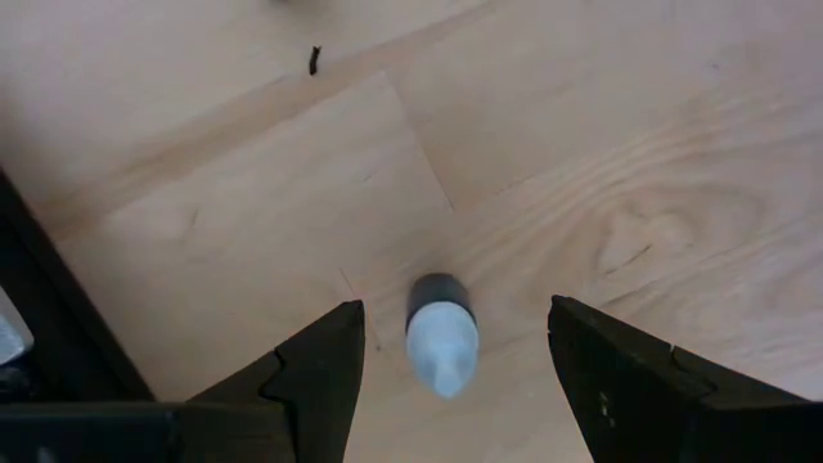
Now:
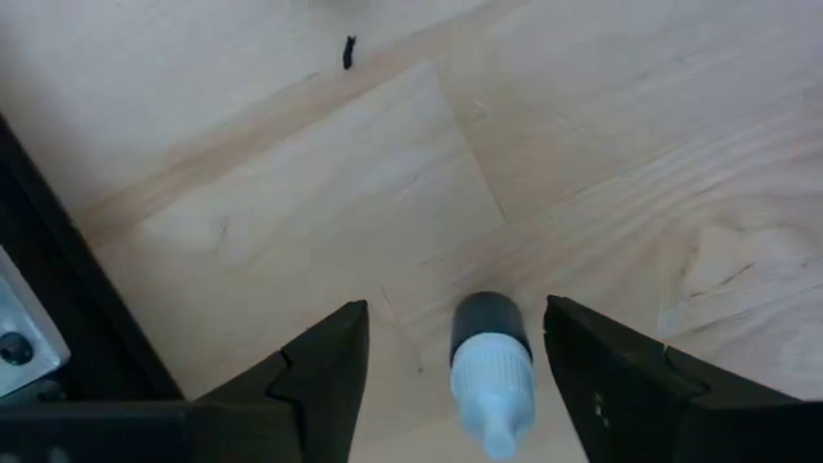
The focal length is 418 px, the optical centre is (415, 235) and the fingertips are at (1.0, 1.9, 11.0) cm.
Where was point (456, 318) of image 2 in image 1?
[410, 298]
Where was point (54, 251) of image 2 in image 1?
[15, 243]
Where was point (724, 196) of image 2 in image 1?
[628, 188]
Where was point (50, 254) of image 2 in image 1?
[11, 245]
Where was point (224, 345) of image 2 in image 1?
[188, 329]
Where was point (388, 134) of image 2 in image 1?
[349, 134]
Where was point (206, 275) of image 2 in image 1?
[172, 264]
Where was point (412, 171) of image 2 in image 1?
[369, 167]
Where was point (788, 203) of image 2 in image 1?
[677, 195]
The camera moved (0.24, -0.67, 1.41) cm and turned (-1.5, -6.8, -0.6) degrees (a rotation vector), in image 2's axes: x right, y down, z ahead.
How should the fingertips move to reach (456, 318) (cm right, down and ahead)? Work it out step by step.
Same point in image 1: (410, 298)
Lens distortion: small
Without the rotation = (410, 298) rotated by (1.5, 6.8, 0.6) degrees = (459, 287)
Disparity in y = 287 − 318 = -31 px
Pixels from centre = 287 − 235 = 52 px
Depth = (focal length × move down − pixels from centre × move ahead) / disparity = (418 × (-0.67) − 52 × 1.41) / (-31) = (-280.06 − 73.32) / (-31) = -353.38 / (-31) = 11.4 cm
Right of the camera = (x − centre x) × depth / focal length = (456 − 415) × 11.4 / 418 = 1.1 cm
Down from the camera = (y − centre y) × depth / focal length = (318 − 235) × 11.4 / 418 = 2.3 cm
Offset = (right, down, depth) − fingertips = (1.1, 2.3, 11.4) − (1.0, 1.9, 11.0) = (0.1, 0.4, 0.4) cm
Between the fingers? yes
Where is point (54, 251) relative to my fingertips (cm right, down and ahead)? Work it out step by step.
Same point in image 1: (15, 243)
Lens distortion: small
Without the rotation = (15, 243) rotated by (1.5, 6.8, 0.6) degrees = (101, 228)
Disparity in x = 101 − 54 = 47 px
Pixels from centre = 101 − 415 = -314 px
Depth = (focal length × move right − pixels from centre × move ahead) / disparity = (418 × 0.24 − (-314) × 1.41) / 47 = (100.32 − (-442.74)) / 47 = 543.06 / 47 = 11.6 cm
Right of the camera ≈ -10.2 cm
Down from the camera ≈ 0.4 cm
Offset = (right, down, depth) − fingertips = (-10.2, 0.4, 11.6) − (1.0, 1.9, 11.0) = (-11.2, -1.5, 0.6) cm
Between the fingers? no
